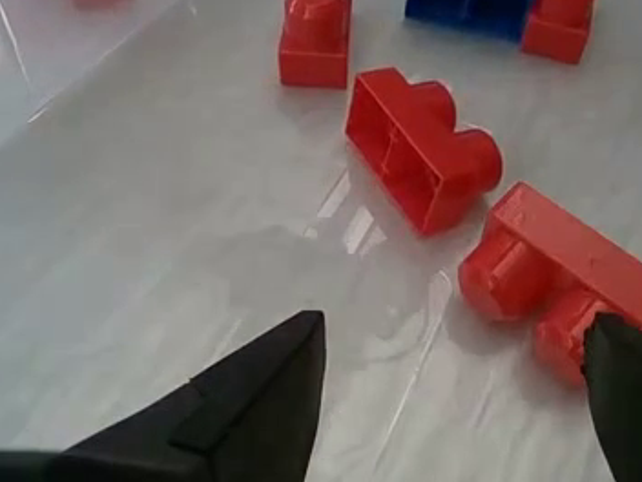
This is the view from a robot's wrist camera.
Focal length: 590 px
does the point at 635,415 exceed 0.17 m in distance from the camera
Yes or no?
No.
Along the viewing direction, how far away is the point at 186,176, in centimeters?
24.7
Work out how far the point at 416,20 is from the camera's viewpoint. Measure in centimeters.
31.1
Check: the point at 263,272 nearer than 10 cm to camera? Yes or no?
No.
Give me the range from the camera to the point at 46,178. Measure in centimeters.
24.6
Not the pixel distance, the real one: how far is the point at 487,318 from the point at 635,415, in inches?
5.0
